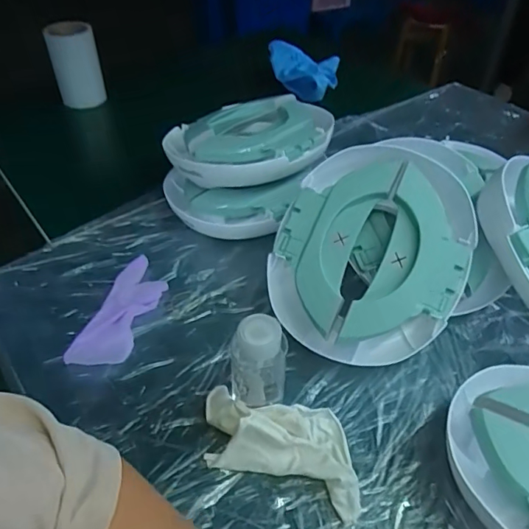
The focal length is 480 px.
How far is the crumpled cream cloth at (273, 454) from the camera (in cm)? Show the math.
Opposite edges: (206, 411), (356, 474)
Real span ≈ 18.2 cm
Span in pixels = √((356 − 206)² + (474 − 411)²) = 163 px
Distance = focal length × real span ÷ span in pixels = 480 × 18.2 ÷ 163 = 53.6 cm
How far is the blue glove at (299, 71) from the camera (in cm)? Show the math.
Opposite edges: (270, 60), (337, 80)
Real span ≈ 16.6 cm
Span in pixels = √((337 − 270)² + (80 − 60)²) = 70 px
Distance = focal length × real span ÷ span in pixels = 480 × 16.6 ÷ 70 = 113.8 cm
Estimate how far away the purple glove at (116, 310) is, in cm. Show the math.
Opposite edges: (143, 254), (68, 364)
Real span ≈ 18.8 cm
Span in pixels = √((143 − 68)² + (364 − 254)²) = 133 px
Distance = focal length × real span ÷ span in pixels = 480 × 18.8 ÷ 133 = 67.8 cm
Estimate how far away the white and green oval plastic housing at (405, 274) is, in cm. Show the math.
Opposite edges: (372, 144), (372, 366)
Real span ≈ 29.4 cm
Span in pixels = 366 − 144 = 222 px
Distance = focal length × real span ÷ span in pixels = 480 × 29.4 ÷ 222 = 63.6 cm
